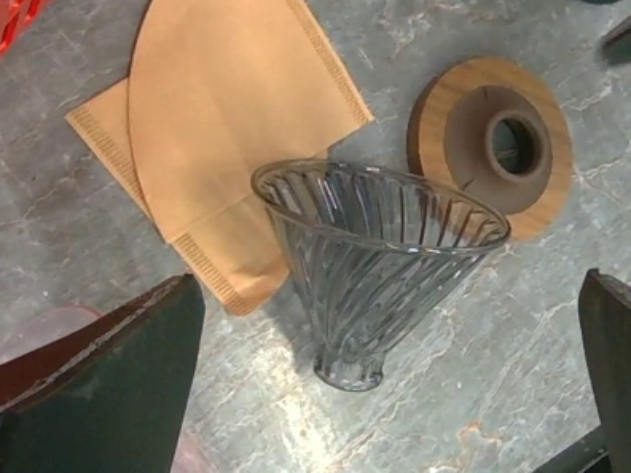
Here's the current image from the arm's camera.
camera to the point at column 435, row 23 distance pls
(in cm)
36.1
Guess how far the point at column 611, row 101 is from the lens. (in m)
0.403
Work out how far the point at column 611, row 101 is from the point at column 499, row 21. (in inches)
3.6
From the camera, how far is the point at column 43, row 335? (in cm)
28.6
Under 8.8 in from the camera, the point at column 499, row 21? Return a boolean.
false
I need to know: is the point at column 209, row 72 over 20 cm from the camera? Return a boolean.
true
